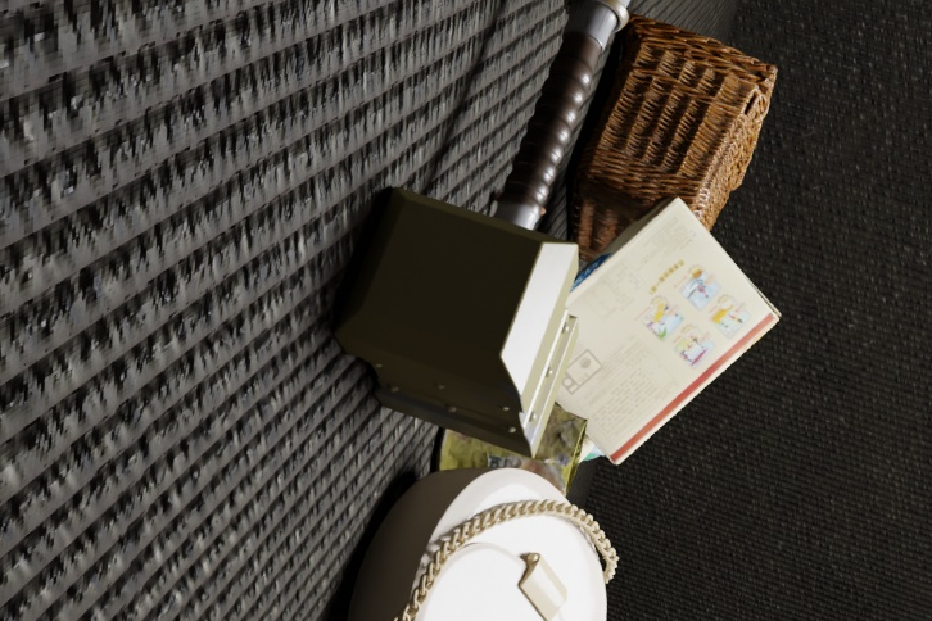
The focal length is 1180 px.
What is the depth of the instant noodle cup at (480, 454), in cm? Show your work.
Edges: (442, 433), (582, 459)
True span ≈ 11.8 cm
Span in pixels = sqrt((582 - 442)^2 + (459 - 433)^2) = 142 px
Depth = focal length * true span / span in pixels = 1180 * 11.8 / 142 = 98.1 cm
